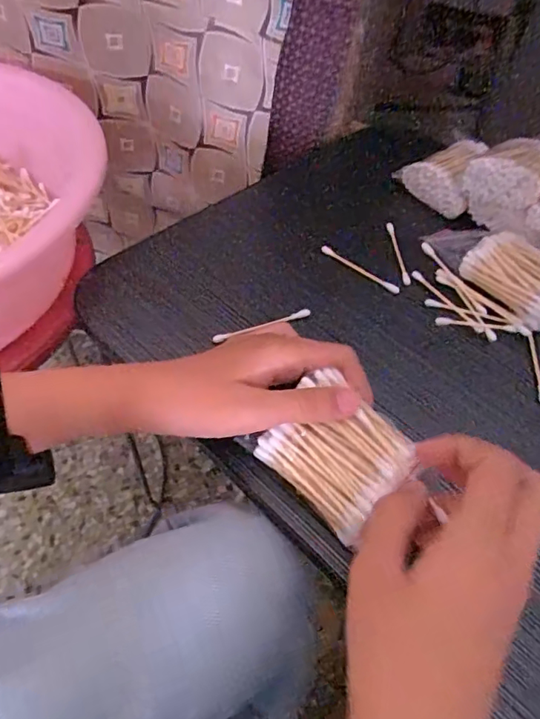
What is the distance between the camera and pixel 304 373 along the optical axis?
11.12 inches

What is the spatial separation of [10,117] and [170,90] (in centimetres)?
15.1

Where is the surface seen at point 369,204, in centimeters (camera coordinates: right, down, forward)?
(8.4, -13.1, 44.9)

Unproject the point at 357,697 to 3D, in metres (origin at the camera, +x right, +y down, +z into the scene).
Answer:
(0.030, 0.115, 0.181)

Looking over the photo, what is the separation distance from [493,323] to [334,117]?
0.25 metres

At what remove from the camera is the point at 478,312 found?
14.72 inches

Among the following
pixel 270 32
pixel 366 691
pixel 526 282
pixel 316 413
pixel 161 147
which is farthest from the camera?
pixel 161 147

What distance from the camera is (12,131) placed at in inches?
19.62

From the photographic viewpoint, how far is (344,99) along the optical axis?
47.7 cm

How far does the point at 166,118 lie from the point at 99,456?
52.7cm

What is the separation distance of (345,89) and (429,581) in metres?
0.42

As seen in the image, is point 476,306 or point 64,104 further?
point 64,104

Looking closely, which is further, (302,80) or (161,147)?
(161,147)

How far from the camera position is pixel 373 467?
0.27m

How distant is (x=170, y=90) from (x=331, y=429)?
38.4 centimetres

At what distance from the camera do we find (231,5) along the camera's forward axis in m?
0.43

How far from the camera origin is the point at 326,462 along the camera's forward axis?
27.0cm

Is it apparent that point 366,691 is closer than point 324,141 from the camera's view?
Yes

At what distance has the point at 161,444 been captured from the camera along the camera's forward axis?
84.9 cm

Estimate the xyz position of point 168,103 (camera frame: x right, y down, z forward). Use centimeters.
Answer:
(-9.6, -24.2, 50.1)

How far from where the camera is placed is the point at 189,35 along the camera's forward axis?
0.45 metres

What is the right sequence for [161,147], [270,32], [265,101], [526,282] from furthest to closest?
[161,147], [265,101], [270,32], [526,282]

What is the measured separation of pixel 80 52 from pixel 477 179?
1.182ft
